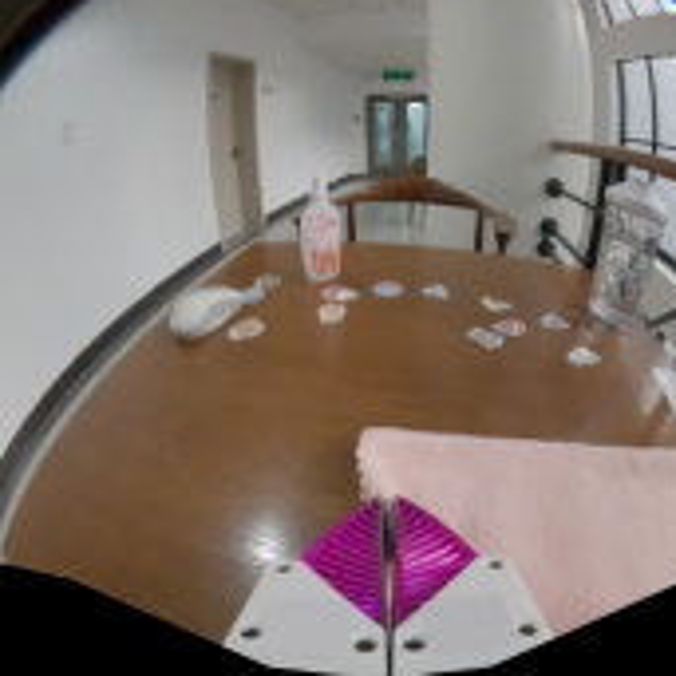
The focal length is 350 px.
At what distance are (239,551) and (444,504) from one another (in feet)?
0.430

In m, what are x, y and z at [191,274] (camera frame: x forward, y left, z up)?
(2.721, 1.248, 0.549)

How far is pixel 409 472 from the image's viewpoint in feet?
0.672

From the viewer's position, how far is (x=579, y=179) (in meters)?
1.160

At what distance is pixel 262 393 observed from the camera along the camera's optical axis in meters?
0.303

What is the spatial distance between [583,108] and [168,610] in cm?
194.2

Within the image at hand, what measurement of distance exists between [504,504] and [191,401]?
272 mm

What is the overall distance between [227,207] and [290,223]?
84.4cm

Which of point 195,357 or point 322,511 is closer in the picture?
point 322,511

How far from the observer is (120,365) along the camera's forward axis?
14.20 inches

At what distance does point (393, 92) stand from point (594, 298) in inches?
287.22

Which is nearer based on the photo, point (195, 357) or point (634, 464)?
point (634, 464)

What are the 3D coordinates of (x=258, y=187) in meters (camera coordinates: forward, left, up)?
(3.531, 0.912, 1.673)

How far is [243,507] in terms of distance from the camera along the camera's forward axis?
0.672 feet

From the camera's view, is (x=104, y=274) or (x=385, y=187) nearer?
(x=385, y=187)

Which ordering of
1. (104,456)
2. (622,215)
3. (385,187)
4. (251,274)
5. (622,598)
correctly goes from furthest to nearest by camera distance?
(385,187), (251,274), (622,215), (104,456), (622,598)

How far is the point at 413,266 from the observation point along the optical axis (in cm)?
53.0

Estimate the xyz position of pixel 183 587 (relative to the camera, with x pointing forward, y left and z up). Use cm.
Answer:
(15.3, 10.1, -14.7)

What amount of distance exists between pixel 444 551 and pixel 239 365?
0.283m

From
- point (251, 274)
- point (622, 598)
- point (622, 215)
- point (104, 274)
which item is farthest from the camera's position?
point (104, 274)

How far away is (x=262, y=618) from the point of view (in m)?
0.065

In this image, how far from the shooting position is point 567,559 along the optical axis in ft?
0.445

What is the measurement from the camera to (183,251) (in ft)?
8.479
